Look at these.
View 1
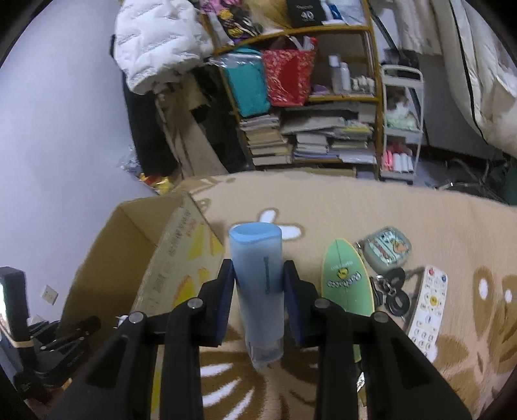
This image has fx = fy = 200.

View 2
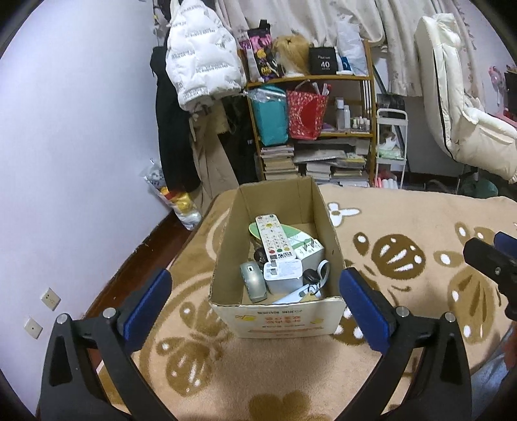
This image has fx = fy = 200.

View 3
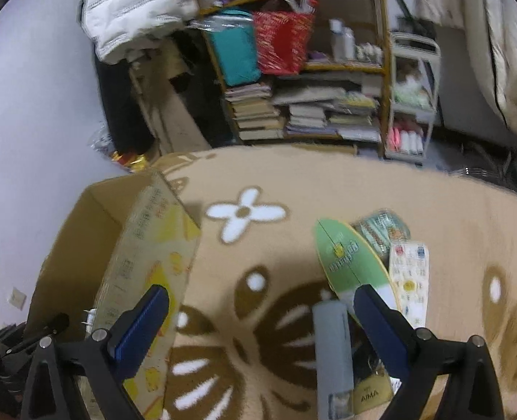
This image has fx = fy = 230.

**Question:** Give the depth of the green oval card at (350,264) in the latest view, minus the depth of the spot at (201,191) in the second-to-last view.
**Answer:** -931 mm

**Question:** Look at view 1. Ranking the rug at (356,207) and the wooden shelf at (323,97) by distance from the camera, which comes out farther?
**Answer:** The wooden shelf

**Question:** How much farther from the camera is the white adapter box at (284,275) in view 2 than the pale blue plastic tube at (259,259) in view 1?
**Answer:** 148 mm

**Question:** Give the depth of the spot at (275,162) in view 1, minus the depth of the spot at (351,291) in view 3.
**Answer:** 832 mm

